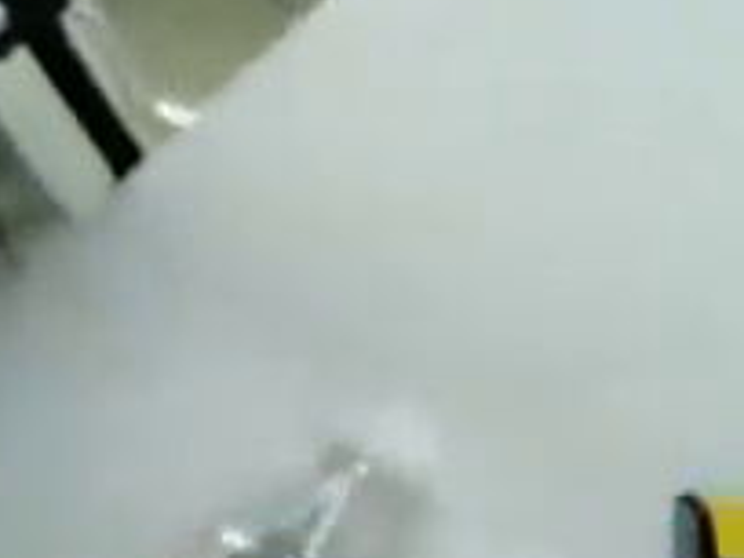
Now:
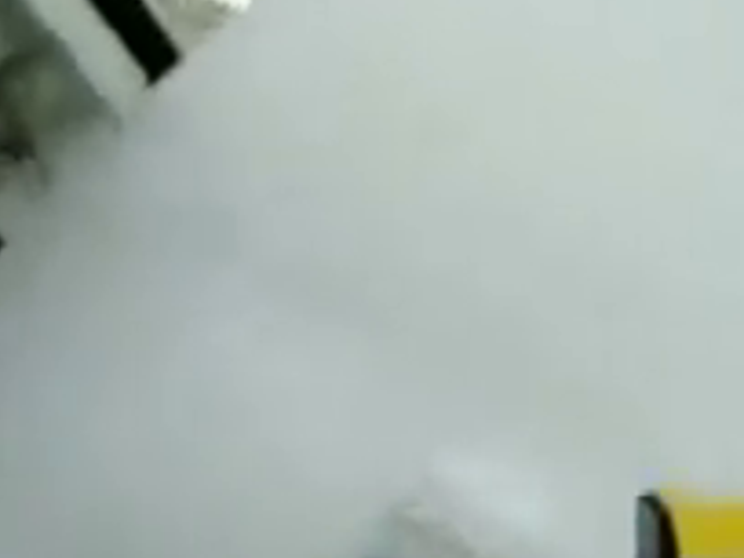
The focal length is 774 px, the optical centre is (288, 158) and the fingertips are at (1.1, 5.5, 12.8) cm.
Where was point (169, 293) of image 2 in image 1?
[145, 336]
